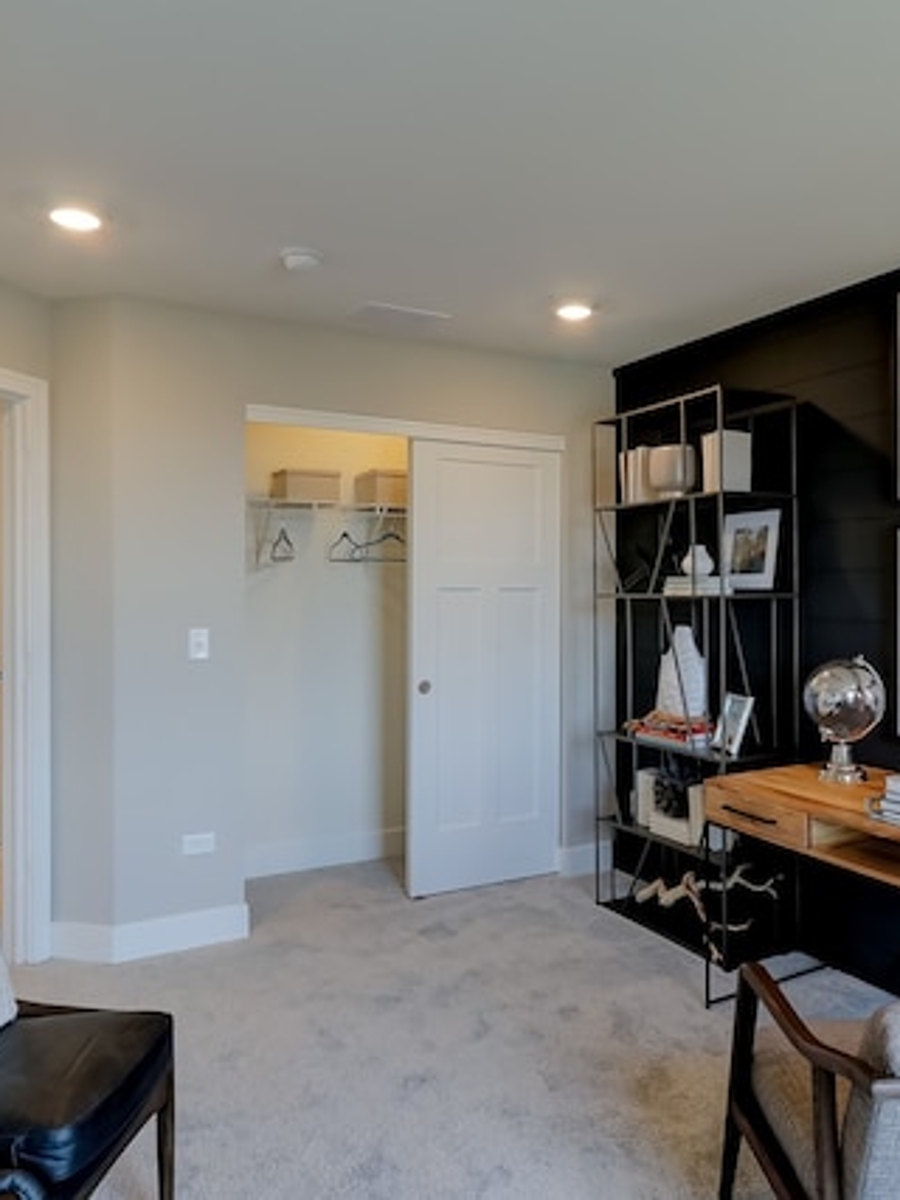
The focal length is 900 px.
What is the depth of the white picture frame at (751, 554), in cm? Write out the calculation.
Opposite edges: (751, 510), (751, 590)
Physical size ≈ 30.9 cm
Size in pixels = 590 - 510 = 80 px
Distance = focal length * physical size / size in pixels = 900 * 30.9 / 80 = 347.6 cm
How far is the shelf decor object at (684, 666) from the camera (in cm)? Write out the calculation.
Opposite edges: (681, 625), (681, 719)
Physical size ≈ 37.9 cm
Size in pixels = 719 - 625 = 94 px
Distance = focal length * physical size / size in pixels = 900 * 37.9 / 94 = 362.9 cm
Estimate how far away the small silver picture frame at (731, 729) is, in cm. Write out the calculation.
Opposite edges: (742, 693), (725, 757)
Physical size ≈ 24.1 cm
Size in pixels = sqrt((742 - 725)^2 + (757 - 693)^2) = 66 px
Distance = focal length * physical size / size in pixels = 900 * 24.1 / 66 = 328.6 cm
